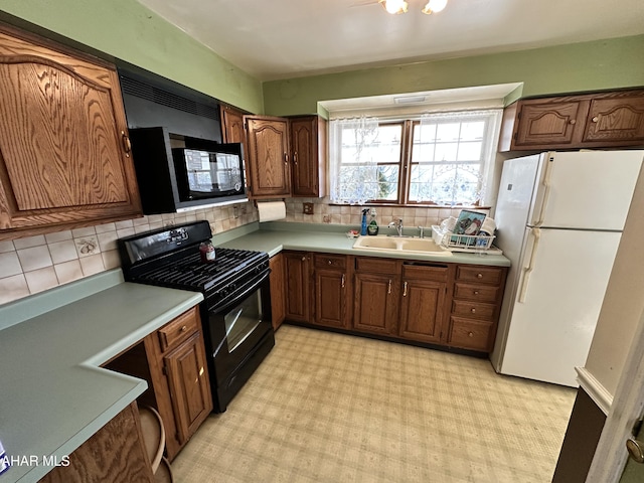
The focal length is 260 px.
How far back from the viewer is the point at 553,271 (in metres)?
1.72

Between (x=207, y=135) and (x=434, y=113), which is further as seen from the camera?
(x=434, y=113)

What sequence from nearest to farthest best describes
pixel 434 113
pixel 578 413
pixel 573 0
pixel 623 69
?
pixel 578 413
pixel 573 0
pixel 623 69
pixel 434 113

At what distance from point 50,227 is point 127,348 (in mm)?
600

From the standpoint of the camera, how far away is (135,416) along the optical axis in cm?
86

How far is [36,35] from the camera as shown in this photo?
1.01 m

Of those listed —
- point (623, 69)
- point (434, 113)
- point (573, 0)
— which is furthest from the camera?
point (434, 113)

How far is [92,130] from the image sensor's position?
120cm

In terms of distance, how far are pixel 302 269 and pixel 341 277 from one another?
1.25 feet

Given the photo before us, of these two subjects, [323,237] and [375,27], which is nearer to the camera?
[375,27]

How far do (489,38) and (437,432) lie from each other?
256cm

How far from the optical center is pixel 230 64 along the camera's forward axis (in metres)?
2.07

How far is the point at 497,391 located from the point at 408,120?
2.40m

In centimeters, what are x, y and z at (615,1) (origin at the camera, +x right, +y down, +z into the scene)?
(153, -126, 135)

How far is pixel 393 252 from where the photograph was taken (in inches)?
85.0

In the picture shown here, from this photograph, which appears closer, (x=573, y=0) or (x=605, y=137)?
(x=573, y=0)

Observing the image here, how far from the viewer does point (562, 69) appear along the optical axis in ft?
5.93

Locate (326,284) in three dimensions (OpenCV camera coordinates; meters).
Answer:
(0.04, 0.40, 2.43)

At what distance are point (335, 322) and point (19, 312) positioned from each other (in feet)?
6.76

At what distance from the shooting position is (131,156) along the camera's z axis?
4.49ft

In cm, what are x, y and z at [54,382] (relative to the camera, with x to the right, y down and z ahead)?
(-88, 47, 85)

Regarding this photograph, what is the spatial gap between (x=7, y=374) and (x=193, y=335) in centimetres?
66

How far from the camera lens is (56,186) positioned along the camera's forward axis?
1.09m
